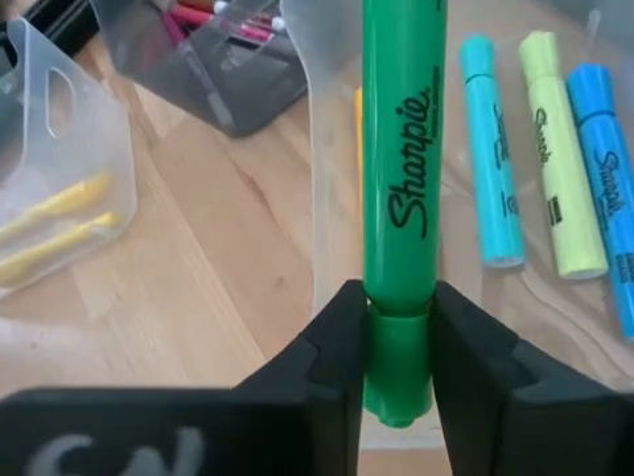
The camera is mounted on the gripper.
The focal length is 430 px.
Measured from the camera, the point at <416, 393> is 97 mm away.
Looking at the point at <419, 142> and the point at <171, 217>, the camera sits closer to the point at <419, 142>.
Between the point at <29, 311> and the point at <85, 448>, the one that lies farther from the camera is the point at <29, 311>.
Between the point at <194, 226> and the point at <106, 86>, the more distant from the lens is the point at <106, 86>.
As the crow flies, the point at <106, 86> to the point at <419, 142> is 366 mm.
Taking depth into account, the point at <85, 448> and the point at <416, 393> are 75 mm apart.
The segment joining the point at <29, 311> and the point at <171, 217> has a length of 134 mm.
